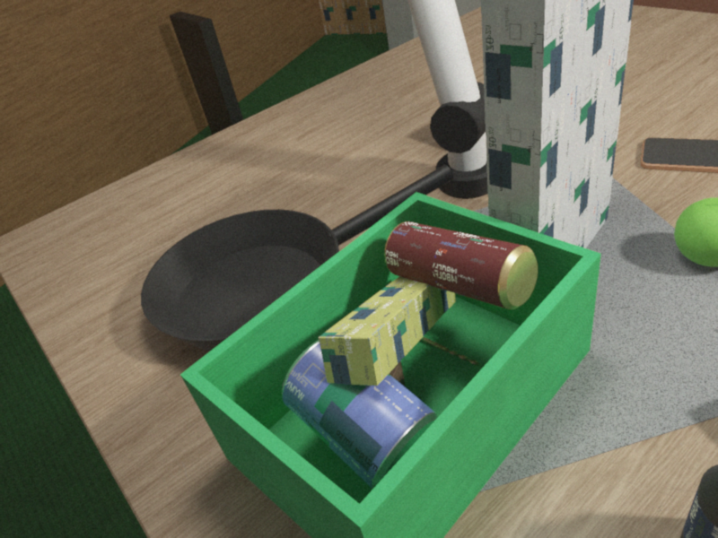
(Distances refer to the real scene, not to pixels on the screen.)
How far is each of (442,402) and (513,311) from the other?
125mm

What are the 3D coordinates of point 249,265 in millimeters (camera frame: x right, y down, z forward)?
(-144, -4, 761)

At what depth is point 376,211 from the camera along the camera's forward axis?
719 millimetres

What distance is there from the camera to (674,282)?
614 mm

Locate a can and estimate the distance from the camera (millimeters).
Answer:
[463,264], 479 millimeters

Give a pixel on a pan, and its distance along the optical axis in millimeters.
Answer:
(249, 265), 760 millimeters

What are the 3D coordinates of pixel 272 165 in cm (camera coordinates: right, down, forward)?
(-14.5, -17.4, 97.5)

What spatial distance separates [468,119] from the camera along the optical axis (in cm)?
72.5

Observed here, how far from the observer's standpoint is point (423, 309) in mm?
507

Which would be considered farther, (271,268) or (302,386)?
(271,268)

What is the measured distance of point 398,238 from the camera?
534 mm

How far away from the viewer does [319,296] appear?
53.9cm

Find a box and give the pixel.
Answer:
(381,332)

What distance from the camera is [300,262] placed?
74.8 cm

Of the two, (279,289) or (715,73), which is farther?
(715,73)

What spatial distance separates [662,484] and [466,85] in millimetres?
490

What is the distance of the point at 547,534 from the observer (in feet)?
1.440

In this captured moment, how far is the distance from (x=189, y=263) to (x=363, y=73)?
2.161 feet

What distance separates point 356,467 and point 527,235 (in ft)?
0.829

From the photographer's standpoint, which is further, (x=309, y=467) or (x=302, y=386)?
(x=302, y=386)
